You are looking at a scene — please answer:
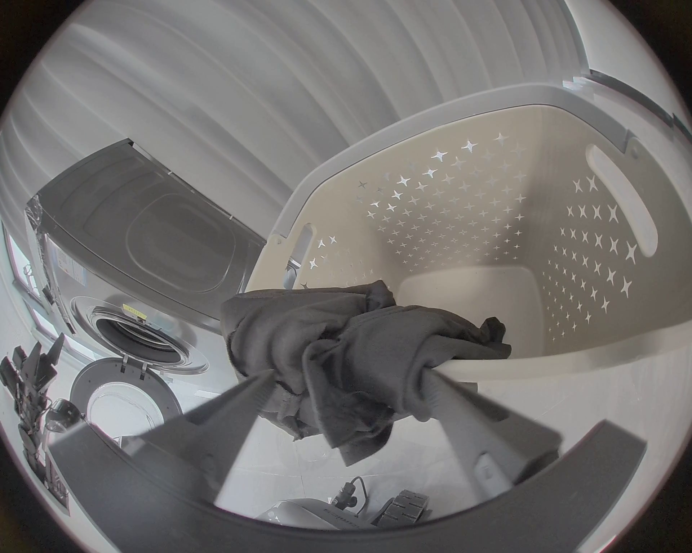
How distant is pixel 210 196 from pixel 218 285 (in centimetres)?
31.5

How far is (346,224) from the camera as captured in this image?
32.0cm

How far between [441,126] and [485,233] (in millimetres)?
205

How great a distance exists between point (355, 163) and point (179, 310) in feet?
1.332

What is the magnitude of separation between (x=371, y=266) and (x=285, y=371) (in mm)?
293

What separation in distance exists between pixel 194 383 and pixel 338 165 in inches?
37.72

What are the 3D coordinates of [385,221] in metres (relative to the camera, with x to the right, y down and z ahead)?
(0.069, -0.100, 0.328)

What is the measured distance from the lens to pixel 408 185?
0.827 ft

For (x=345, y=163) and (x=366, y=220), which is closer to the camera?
(x=345, y=163)

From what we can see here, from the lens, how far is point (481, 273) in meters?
0.365

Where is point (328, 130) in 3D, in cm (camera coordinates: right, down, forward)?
(-5.6, -43.7, 47.2)

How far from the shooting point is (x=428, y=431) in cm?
28.2

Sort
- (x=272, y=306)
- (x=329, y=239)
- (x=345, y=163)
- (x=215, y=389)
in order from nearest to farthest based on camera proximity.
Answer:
(x=272, y=306) → (x=345, y=163) → (x=329, y=239) → (x=215, y=389)

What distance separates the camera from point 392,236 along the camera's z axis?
35.9cm

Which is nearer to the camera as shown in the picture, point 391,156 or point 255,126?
point 391,156

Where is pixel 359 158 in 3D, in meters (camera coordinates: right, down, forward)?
(0.018, -0.166, 0.237)

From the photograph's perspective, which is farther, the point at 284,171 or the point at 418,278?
the point at 284,171

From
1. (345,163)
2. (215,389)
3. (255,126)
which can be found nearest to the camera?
(345,163)

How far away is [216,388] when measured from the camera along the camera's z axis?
2.186 ft

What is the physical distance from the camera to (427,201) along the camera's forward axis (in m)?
0.266

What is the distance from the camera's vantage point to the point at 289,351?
11.3 cm

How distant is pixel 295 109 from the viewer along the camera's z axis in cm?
42.4

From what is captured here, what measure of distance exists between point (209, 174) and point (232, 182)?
0.080 meters
